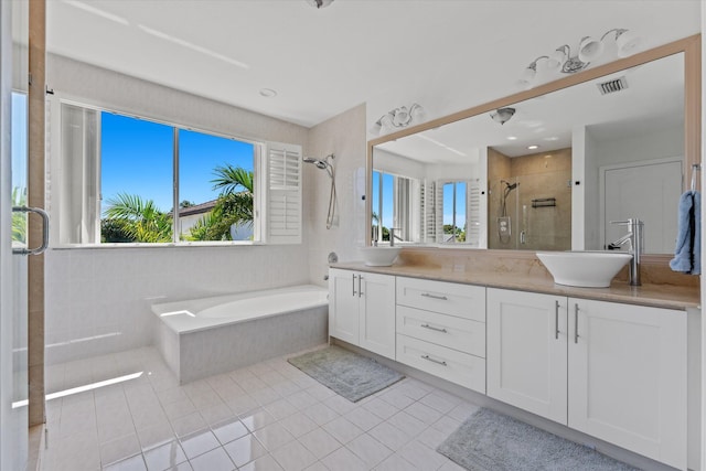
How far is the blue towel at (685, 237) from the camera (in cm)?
135.4
